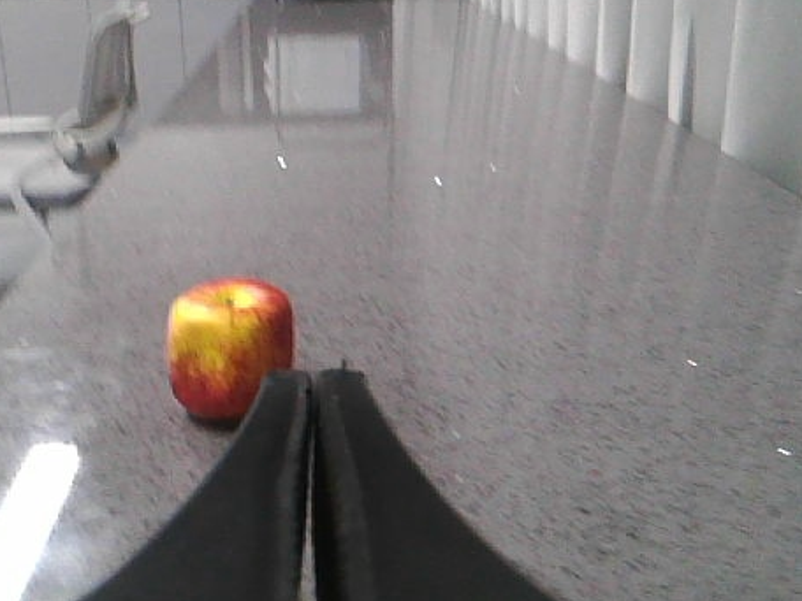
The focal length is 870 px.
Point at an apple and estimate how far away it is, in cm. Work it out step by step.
Position in the image: (229, 324)
Edges: (230, 278), (230, 420)
Size in the image = 420 - 278 = 142 px
Physical size ~ 7.8 cm
Distance = focal length * physical size / size in the image = 870 * 7.8 / 142 = 47.8 cm
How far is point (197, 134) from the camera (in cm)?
109.6
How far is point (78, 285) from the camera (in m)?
0.648
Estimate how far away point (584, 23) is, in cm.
148.7
